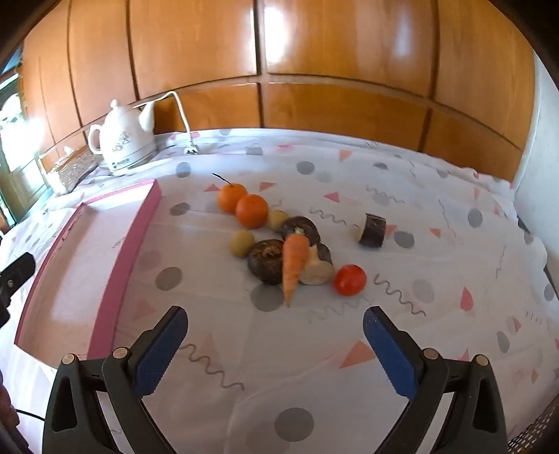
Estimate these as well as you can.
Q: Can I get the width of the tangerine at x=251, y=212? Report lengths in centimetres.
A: Probably around 3.8 centimeters.
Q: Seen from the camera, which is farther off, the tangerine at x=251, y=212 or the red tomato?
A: That's the tangerine.
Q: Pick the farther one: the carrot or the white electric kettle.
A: The white electric kettle is deeper.
